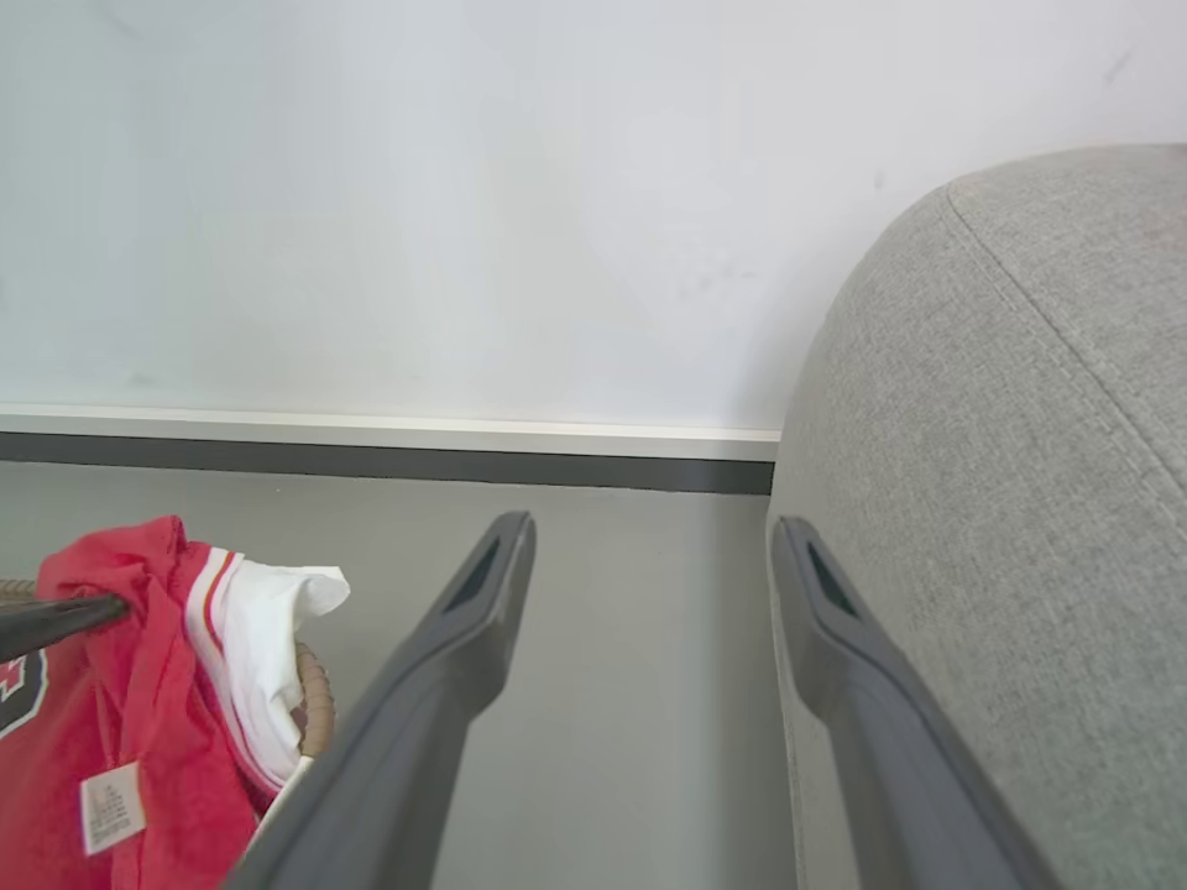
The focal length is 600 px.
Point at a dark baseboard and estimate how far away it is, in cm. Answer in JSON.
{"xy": [664, 474], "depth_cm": 55.4}
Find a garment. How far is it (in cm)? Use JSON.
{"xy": [98, 706], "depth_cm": 25.6}
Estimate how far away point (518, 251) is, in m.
0.418
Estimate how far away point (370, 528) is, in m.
0.514
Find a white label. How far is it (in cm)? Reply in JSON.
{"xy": [109, 792], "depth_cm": 24.0}
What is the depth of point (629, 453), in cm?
52.7
